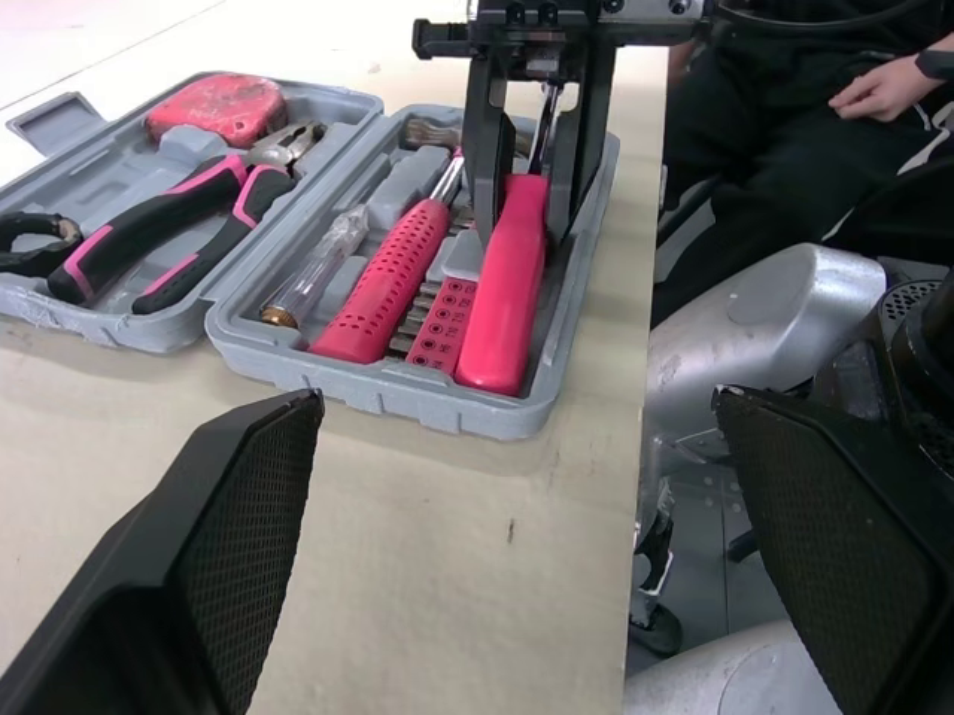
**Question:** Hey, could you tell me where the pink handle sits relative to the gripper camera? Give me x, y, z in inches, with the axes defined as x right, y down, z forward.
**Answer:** (0.3, -0.1, 7.2)

